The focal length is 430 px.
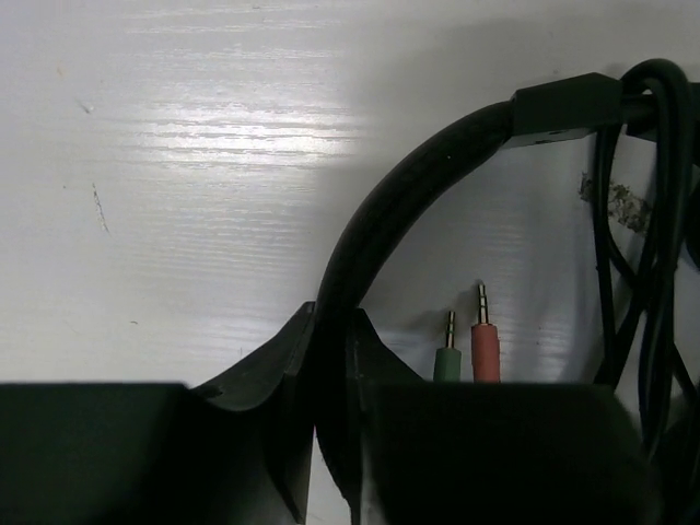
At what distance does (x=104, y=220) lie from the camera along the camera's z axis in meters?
0.151

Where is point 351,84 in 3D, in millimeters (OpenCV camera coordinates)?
(0, -56, 131)

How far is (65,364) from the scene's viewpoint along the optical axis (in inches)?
6.77

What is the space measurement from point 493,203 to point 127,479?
12.9cm

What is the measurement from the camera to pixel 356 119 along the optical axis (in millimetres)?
134

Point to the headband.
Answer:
(377, 224)

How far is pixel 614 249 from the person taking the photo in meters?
0.140

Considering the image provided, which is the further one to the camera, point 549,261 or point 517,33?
point 549,261

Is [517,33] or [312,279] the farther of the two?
[312,279]

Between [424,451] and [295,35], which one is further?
[295,35]

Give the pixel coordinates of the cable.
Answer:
[661,224]

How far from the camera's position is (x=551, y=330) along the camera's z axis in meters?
0.153

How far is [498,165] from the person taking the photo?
0.136 metres

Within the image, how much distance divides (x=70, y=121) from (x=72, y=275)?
0.055m

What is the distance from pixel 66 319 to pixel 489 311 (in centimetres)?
16.0

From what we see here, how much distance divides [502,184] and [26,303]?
0.180 metres

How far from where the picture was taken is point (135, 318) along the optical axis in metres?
0.163

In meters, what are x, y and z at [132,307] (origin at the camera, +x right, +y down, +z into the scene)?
(-0.082, 0.016, 0.161)

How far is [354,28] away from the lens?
0.126m
